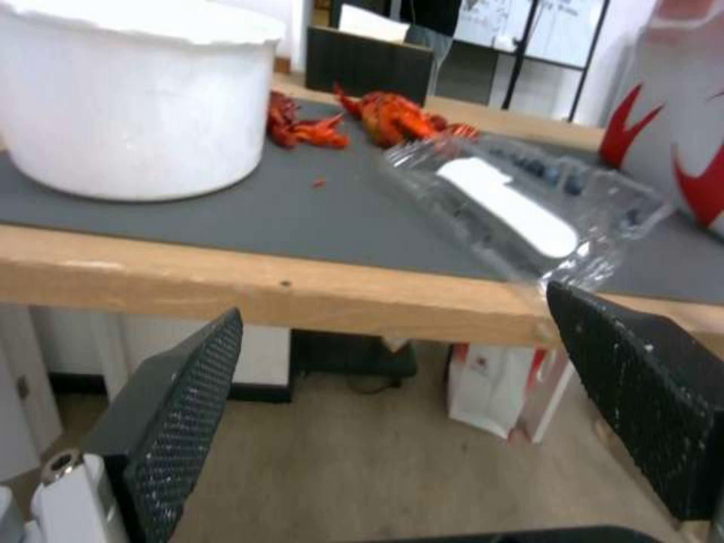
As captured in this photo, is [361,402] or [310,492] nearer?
[310,492]

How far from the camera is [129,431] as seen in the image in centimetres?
7.1

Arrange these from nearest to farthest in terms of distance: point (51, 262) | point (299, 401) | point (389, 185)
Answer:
point (51, 262) → point (389, 185) → point (299, 401)

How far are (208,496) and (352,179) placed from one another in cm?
82.5

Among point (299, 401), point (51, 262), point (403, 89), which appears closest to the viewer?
point (51, 262)

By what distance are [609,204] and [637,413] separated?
0.34 meters

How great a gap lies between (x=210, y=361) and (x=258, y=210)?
19.6 cm

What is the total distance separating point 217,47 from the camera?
0.23m

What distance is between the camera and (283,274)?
228 millimetres

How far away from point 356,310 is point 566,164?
0.30 meters

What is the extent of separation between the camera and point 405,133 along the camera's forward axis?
0.46 m

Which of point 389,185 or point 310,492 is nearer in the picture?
point 389,185

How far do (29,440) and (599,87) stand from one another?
348.0 cm

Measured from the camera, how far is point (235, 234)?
252mm

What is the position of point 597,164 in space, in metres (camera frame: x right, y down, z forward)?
(0.389, -0.137, 0.585)

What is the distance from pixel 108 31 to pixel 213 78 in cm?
6.0

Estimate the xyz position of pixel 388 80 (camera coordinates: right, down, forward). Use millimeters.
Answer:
(56, -268, 667)

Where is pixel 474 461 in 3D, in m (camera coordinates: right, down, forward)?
(0.357, 0.422, 1.108)

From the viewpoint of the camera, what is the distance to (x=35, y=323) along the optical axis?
3.151 ft

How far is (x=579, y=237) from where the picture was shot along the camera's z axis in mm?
273

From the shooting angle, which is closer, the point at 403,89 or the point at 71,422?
the point at 403,89

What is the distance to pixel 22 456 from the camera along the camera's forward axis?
917mm

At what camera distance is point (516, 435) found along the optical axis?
1203 millimetres
